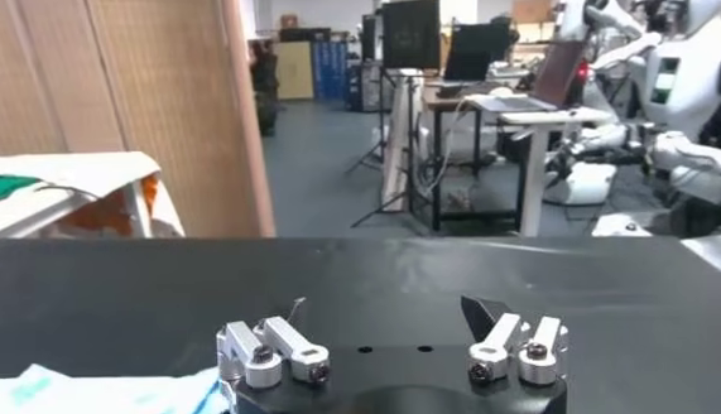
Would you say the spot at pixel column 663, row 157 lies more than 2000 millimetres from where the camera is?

no

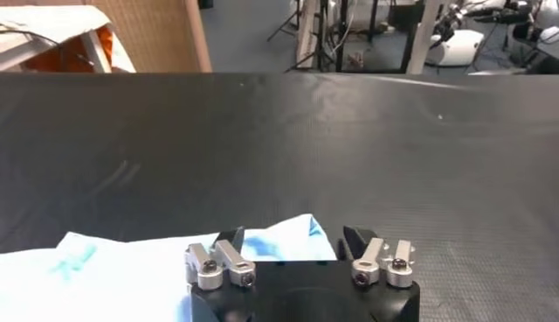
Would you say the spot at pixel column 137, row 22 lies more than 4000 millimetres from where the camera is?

no

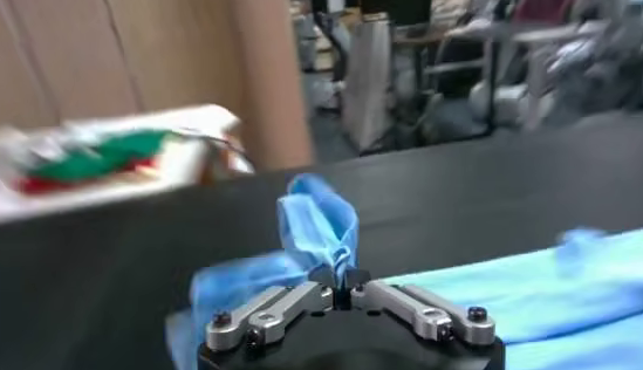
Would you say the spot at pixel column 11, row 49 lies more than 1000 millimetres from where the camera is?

yes

